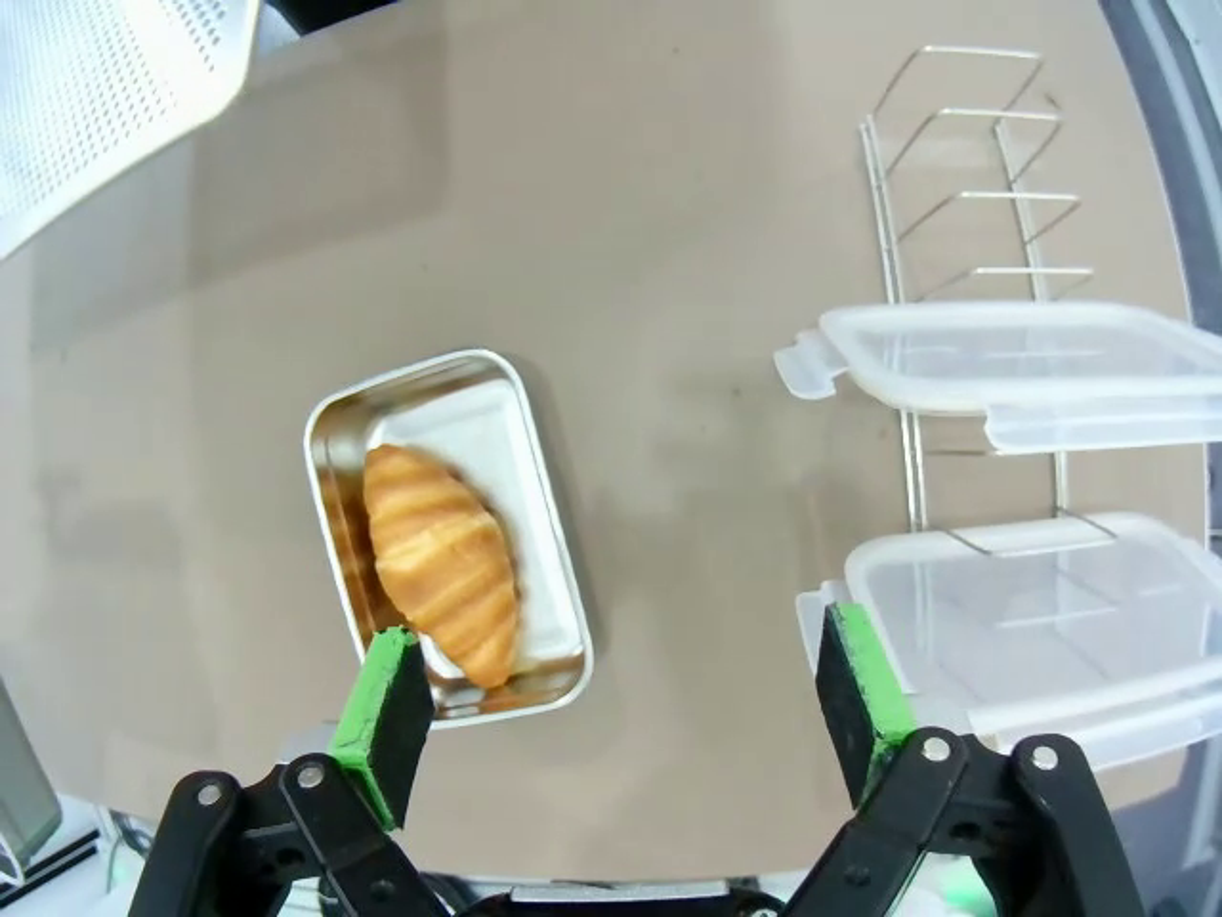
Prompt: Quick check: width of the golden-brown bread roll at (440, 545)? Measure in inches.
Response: roughly 2.8 inches

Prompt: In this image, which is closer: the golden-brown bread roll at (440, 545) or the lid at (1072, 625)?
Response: The lid sits closer.

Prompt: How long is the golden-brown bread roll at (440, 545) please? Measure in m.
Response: It's about 0.121 meters long.

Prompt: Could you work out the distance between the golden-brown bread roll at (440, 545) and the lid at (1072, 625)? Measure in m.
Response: They're about 0.303 meters apart.

